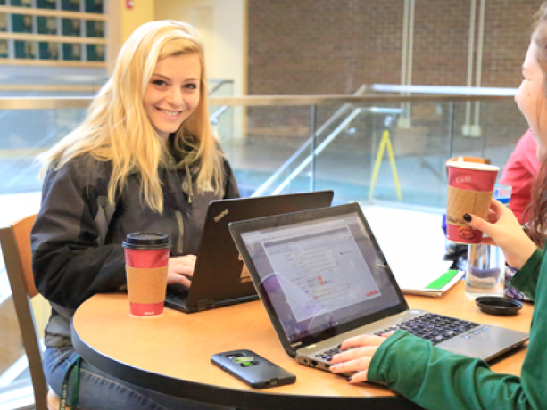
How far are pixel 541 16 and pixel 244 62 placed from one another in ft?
34.1

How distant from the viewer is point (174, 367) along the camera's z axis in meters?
1.16

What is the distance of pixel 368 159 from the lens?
6312 millimetres

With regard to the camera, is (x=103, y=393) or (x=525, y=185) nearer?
(x=103, y=393)

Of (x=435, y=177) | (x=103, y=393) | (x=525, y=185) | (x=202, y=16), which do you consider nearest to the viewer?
(x=103, y=393)

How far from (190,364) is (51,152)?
0.90 meters

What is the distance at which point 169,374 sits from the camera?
44.5 inches

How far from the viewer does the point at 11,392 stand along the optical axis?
281 cm

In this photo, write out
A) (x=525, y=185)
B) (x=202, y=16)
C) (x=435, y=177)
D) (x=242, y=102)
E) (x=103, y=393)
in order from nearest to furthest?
(x=103, y=393)
(x=525, y=185)
(x=242, y=102)
(x=435, y=177)
(x=202, y=16)

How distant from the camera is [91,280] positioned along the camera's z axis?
167cm

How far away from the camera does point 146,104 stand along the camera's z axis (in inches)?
78.3

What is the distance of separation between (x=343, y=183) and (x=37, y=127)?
2.86 m

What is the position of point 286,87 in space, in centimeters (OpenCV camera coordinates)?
(21, -181, 1086)

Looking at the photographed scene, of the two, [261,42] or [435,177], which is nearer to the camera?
[435,177]

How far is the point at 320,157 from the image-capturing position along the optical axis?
5.26 m

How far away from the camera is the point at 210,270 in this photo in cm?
148

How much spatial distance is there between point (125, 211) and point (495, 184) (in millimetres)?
937

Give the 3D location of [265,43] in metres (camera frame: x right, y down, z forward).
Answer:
(-0.12, -2.53, 11.01)

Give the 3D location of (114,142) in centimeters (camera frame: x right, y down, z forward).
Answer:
(-42, -17, 190)

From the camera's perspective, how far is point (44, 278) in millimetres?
1720

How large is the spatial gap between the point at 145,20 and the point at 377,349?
9.73 meters

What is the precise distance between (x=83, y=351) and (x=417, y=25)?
883 cm

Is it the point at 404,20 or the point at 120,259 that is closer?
the point at 120,259
